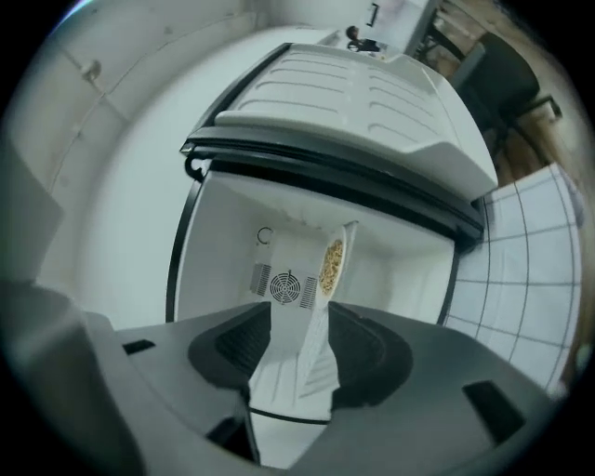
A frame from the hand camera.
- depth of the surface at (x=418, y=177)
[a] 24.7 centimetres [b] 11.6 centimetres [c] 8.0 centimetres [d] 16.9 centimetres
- b
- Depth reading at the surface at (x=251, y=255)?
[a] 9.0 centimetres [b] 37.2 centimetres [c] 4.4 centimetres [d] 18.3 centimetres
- b
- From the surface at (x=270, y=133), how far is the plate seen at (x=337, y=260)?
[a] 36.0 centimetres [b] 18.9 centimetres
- b
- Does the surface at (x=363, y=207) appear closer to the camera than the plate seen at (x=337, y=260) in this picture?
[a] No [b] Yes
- b
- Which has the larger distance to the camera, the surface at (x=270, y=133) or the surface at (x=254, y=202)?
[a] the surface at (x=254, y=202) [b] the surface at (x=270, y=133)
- a
